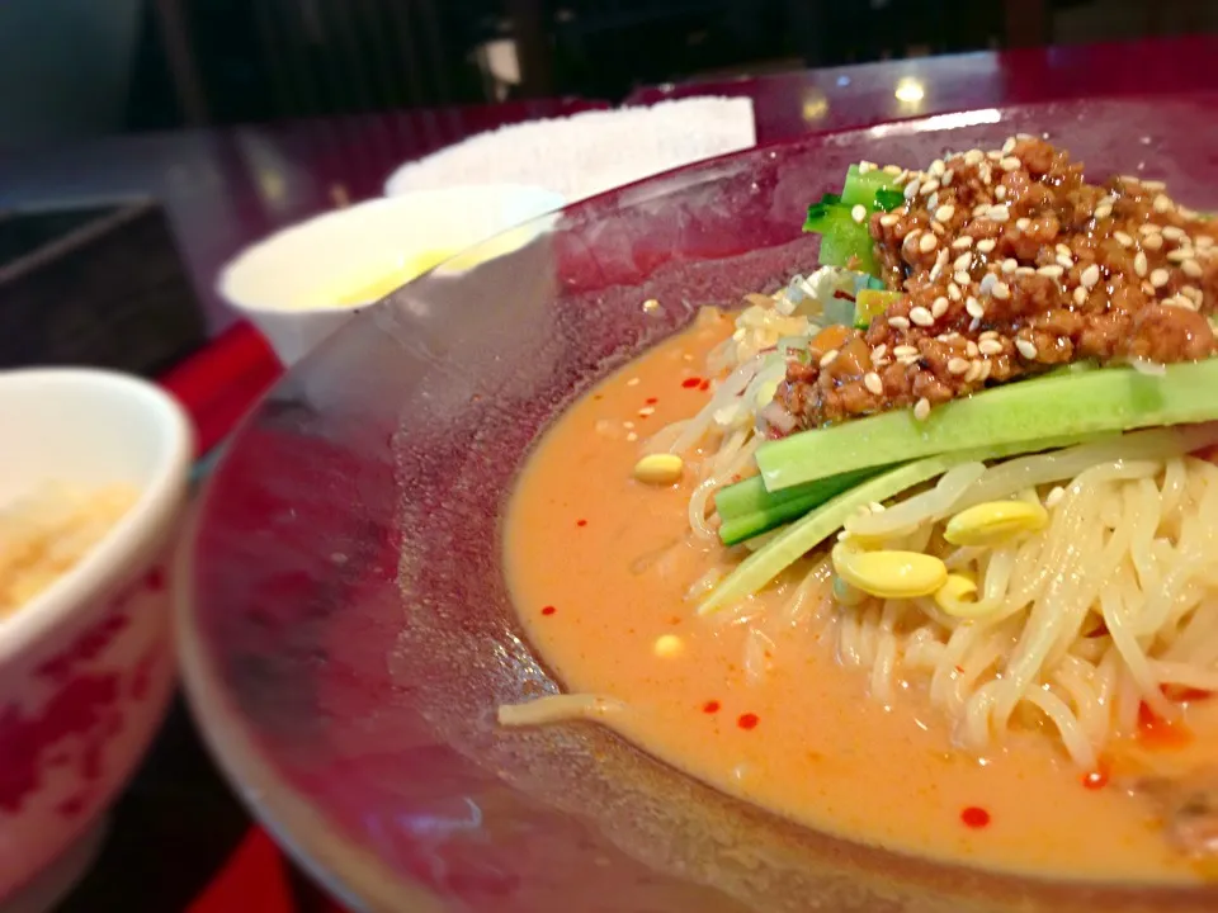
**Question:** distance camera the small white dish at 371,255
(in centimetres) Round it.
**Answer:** 43

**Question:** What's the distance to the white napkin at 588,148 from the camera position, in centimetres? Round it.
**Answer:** 48

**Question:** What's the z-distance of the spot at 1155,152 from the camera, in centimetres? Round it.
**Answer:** 38

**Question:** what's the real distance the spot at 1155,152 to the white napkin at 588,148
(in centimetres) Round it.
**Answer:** 17

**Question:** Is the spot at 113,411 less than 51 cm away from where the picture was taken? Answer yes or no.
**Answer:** Yes

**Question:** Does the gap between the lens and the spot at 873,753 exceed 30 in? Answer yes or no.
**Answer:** No

